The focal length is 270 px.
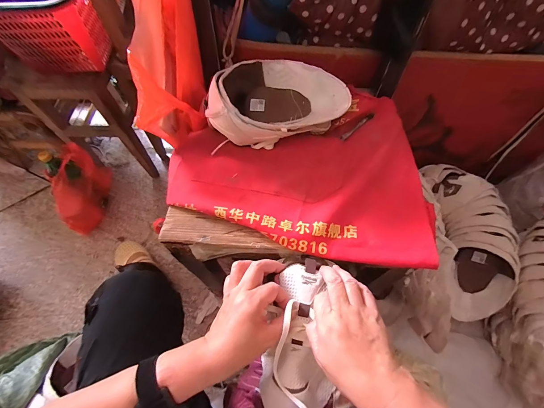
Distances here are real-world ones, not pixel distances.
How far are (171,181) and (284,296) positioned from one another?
274 millimetres

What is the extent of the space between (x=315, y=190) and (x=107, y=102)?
68.6 cm

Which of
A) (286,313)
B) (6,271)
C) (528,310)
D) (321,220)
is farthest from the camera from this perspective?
(6,271)

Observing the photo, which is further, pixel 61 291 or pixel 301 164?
pixel 61 291

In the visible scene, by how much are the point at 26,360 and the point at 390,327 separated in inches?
35.81

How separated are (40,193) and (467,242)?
1354 millimetres

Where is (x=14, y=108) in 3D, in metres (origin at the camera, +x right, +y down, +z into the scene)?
(-0.775, -0.286, 0.800)

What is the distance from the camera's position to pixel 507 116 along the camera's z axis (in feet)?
2.17

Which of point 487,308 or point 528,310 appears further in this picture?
point 487,308

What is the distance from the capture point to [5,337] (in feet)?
2.53

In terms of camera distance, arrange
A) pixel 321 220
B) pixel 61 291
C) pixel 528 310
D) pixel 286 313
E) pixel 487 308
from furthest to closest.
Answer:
pixel 61 291 → pixel 487 308 → pixel 528 310 → pixel 321 220 → pixel 286 313

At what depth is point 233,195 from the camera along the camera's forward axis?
0.45 meters

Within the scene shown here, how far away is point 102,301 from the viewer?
0.39m

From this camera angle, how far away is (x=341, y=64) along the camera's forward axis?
541mm

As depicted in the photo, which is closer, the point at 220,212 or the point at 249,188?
the point at 220,212

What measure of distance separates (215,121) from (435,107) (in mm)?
530

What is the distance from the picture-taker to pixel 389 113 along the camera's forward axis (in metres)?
0.52

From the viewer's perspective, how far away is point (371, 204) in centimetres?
43.5

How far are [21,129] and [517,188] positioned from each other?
5.097ft

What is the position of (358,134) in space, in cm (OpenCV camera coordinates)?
(16.2, -13.0, 49.8)

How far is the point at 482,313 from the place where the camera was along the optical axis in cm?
65.2

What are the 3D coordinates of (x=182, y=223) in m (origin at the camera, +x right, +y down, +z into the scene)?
(-0.146, 0.032, 0.431)

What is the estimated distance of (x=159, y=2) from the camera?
0.41 meters
